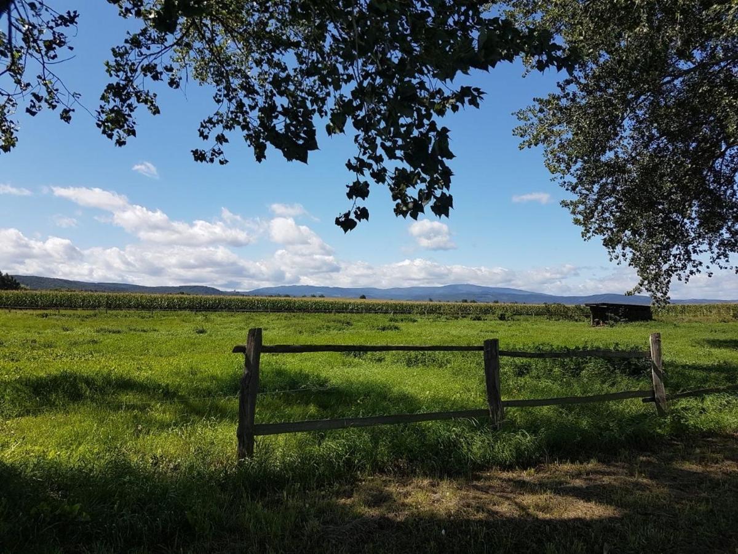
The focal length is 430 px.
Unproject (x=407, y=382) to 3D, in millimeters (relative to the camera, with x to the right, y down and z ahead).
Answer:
(1008, 2766, 11250)

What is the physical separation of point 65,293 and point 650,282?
6740 cm

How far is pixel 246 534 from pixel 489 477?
3104mm

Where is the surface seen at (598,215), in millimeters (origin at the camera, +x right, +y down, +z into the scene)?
(9027, -2411, 16906)

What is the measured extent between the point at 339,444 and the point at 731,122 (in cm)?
1291

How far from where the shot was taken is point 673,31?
34.7ft

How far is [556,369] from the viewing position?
12.6 meters

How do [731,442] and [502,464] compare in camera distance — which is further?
[731,442]

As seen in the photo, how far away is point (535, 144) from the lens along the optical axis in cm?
1573

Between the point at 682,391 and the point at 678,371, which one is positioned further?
the point at 678,371

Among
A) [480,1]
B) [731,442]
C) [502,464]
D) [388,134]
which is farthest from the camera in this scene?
[731,442]

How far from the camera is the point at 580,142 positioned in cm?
1408

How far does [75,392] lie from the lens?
9695 millimetres

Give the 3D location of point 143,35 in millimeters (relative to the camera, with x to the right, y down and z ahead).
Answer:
(-3737, -4002, 7113)

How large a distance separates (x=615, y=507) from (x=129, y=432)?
680cm

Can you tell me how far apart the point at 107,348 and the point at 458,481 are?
17341 millimetres

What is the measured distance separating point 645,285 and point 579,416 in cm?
1305

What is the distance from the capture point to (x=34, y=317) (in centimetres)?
3353

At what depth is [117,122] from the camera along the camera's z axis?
7543mm

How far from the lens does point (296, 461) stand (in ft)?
17.6

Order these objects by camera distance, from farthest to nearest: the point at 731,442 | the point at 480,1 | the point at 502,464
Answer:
the point at 731,442, the point at 502,464, the point at 480,1

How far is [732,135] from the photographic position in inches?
468

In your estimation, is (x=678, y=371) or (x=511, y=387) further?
(x=678, y=371)
